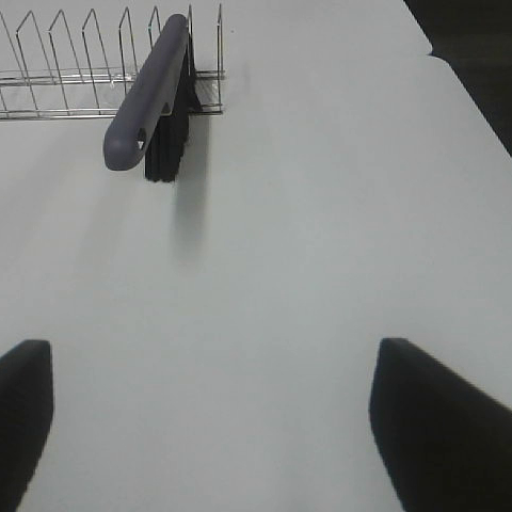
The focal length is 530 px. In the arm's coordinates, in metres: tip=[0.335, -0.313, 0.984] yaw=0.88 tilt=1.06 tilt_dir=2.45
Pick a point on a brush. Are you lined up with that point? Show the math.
Brush: pixel (149, 96)
Going straight down, the gripper lands: below the picture
Error right in the picture ≈ -0.046 m
Error up in the picture ≈ 0.326 m
Picture right, in the arm's axes = (cos(yaw), sin(yaw)) = (cos(0.88), sin(0.88)) = (0.637, 0.771)
Picture up, in the arm's axes = (-sin(yaw), cos(yaw)) = (-0.771, 0.637)
Move = error right × picture right + error up × picture up = -0.046 × (0.637, 0.771) + 0.326 × (-0.771, 0.637) = (-0.281, 0.172) m
Target = tip + move = (0.335, -0.313) + (-0.281, 0.172) = (0.054, -0.141) m
Length of the move = √((-0.281)² + 0.172²) = 0.329 m
Lined up (within 0.02 m)? 0.329 ≥ 0.02, so no
